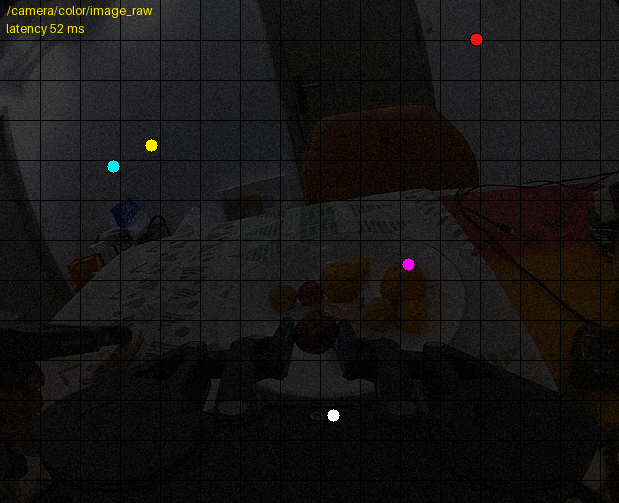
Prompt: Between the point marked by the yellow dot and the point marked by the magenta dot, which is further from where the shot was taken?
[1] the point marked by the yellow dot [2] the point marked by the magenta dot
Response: [1]

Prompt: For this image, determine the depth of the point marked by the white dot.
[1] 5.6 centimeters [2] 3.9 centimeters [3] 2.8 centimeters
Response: [1]

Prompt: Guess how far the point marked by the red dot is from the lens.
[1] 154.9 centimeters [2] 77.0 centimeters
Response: [2]

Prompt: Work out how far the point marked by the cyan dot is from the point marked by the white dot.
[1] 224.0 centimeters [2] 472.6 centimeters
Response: [1]

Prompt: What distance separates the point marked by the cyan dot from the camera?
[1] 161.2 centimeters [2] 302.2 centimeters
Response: [1]

